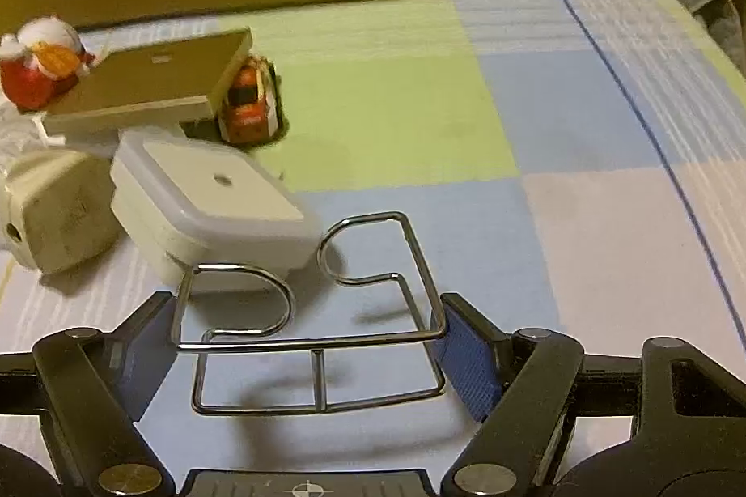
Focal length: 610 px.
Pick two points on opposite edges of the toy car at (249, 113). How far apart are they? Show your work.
True size ≈ 4.1 cm
Opposite edges: (241, 66), (256, 147)
Apparent size = √((256 - 241)² + (147 - 66)²) = 82 px
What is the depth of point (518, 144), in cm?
26.4
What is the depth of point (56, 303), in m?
0.223
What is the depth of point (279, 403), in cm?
18.7
